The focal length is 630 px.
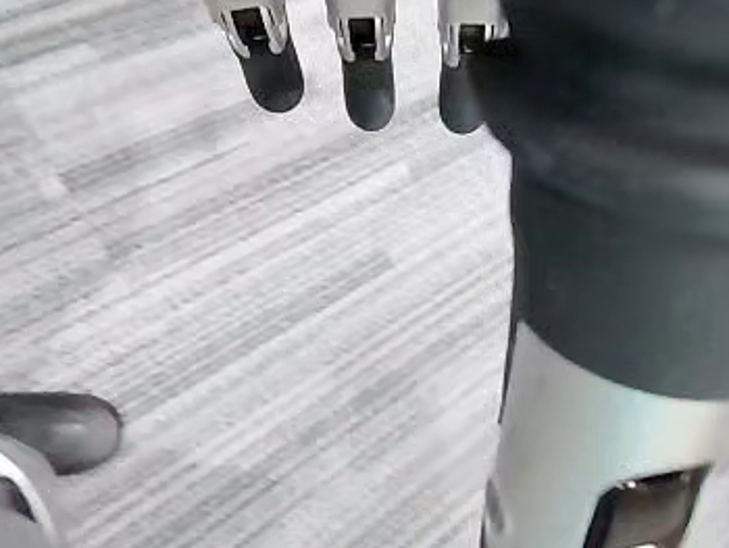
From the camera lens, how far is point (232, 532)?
543mm

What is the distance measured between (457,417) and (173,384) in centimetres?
26.1

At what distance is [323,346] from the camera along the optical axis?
586 mm

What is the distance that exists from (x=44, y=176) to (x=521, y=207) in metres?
0.566

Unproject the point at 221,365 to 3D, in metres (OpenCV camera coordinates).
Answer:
(-0.122, 0.080, 0.561)

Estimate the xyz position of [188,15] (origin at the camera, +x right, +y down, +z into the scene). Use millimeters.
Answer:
(-160, -238, 603)

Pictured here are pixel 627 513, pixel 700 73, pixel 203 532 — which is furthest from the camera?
pixel 203 532

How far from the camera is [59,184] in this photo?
554mm

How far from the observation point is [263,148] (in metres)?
0.601

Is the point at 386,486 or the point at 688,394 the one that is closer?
the point at 688,394

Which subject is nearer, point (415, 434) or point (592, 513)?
point (592, 513)

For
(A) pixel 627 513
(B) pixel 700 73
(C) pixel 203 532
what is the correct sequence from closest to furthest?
(B) pixel 700 73
(A) pixel 627 513
(C) pixel 203 532

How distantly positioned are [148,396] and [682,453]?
529 millimetres

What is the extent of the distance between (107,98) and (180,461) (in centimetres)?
31.7

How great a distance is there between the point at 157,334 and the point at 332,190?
20.2 cm

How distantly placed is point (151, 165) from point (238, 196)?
0.077 metres

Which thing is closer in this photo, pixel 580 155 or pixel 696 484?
pixel 580 155

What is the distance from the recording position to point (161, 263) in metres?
0.563

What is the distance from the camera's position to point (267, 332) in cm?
57.6

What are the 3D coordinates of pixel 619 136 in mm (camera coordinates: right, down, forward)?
(21, -11, 49)

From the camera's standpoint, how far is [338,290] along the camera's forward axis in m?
0.596

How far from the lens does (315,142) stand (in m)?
0.613

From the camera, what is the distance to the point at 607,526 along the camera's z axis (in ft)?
0.239
